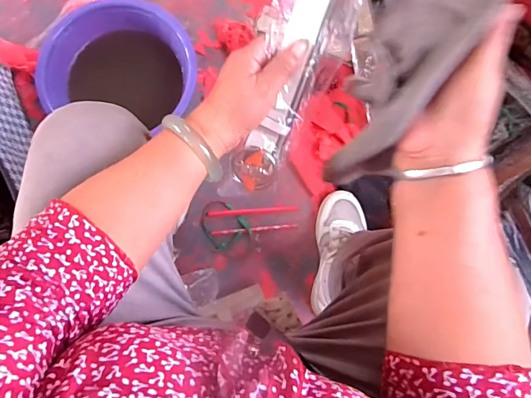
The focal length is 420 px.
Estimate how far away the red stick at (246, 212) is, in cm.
83.4
